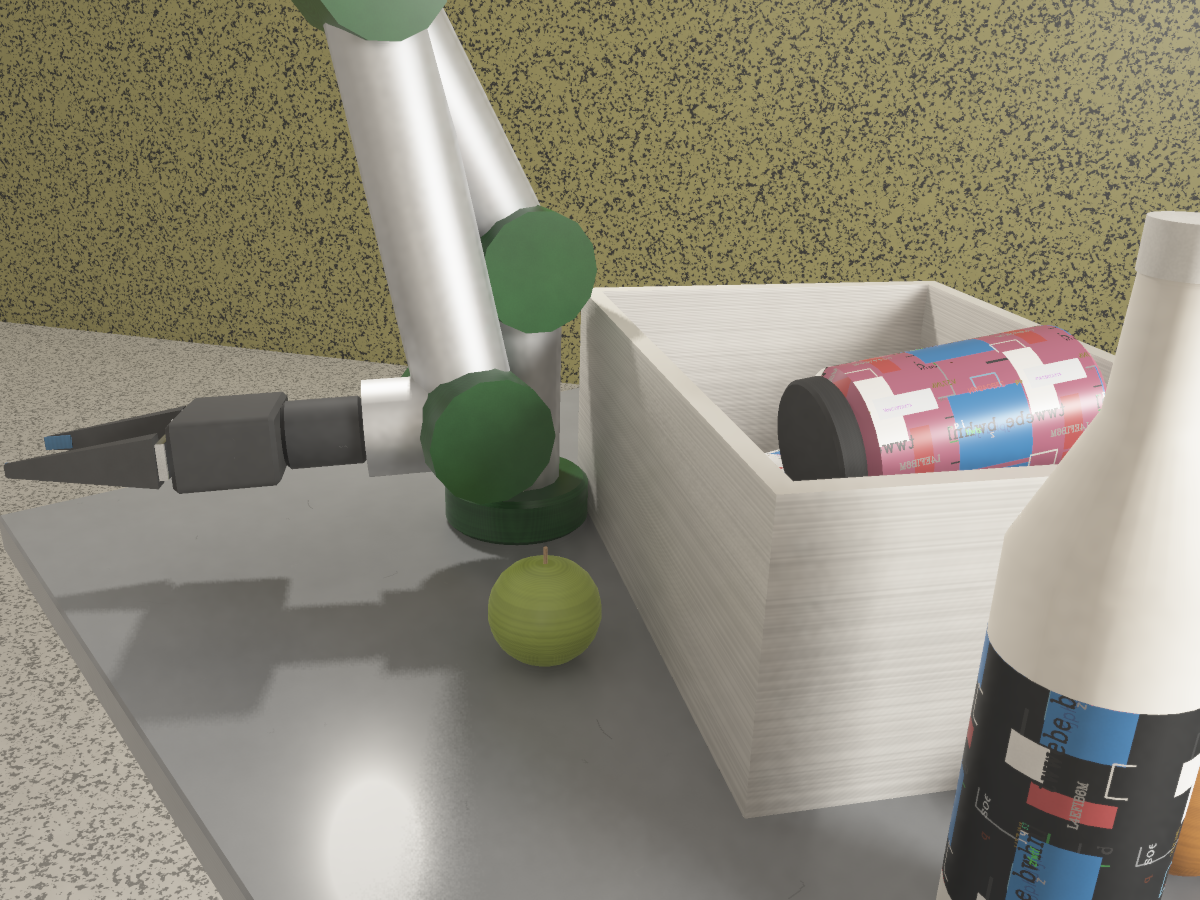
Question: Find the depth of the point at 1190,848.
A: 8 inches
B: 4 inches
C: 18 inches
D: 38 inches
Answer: C: 18 inches

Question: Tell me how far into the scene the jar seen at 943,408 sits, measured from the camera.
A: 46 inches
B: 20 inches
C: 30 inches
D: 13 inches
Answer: B: 20 inches

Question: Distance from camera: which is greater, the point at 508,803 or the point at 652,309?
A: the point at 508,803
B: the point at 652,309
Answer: B: the point at 652,309

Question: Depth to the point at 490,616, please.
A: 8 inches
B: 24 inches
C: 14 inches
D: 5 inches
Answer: B: 24 inches

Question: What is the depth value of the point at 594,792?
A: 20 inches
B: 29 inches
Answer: A: 20 inches

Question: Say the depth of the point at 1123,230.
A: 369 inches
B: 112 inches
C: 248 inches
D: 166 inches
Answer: B: 112 inches

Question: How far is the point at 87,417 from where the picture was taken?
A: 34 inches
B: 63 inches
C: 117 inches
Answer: C: 117 inches

